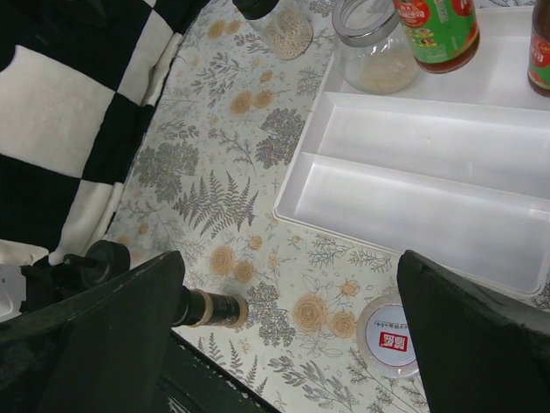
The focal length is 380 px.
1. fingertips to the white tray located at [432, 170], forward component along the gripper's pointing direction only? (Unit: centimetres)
20.4
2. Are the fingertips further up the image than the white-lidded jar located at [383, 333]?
yes
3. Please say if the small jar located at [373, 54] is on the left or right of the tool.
right
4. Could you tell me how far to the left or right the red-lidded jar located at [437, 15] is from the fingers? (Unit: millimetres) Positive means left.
-106
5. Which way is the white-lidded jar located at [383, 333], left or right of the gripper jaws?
right
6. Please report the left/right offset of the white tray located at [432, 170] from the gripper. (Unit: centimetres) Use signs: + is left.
-15.0
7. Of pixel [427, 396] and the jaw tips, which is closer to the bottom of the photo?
pixel [427, 396]
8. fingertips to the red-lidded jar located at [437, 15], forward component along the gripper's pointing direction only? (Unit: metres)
0.198
